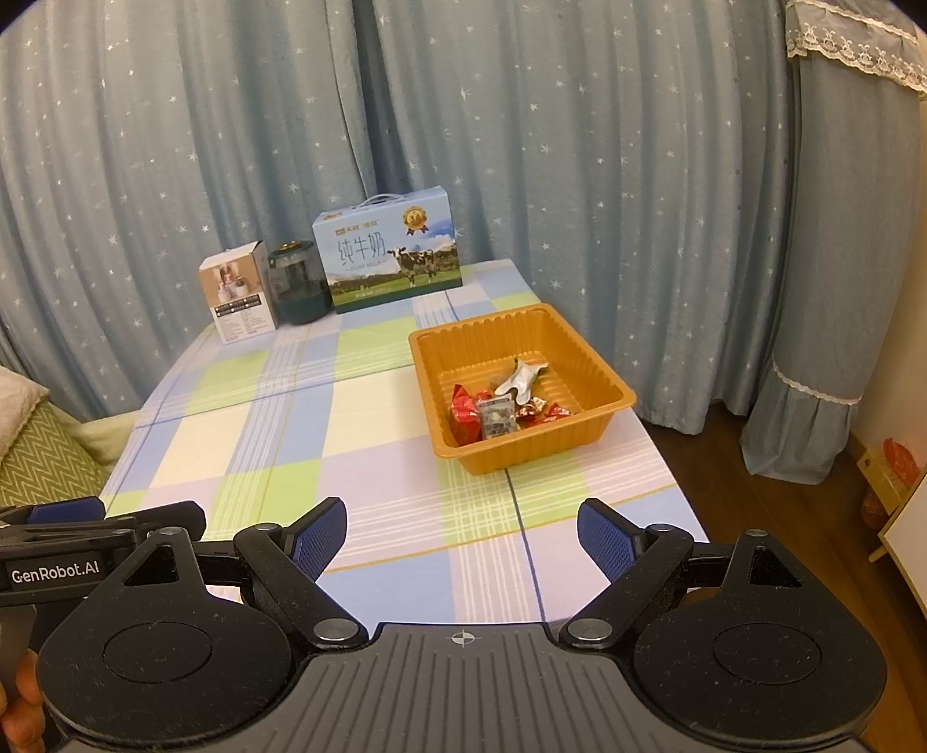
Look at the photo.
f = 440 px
The real-world width of the ribbed orange plastic bin at <468, 351> is close to 21.5 centimeters.
The photo places the ribbed orange plastic bin at <468, 351> at a depth of 63.7 centimeters.
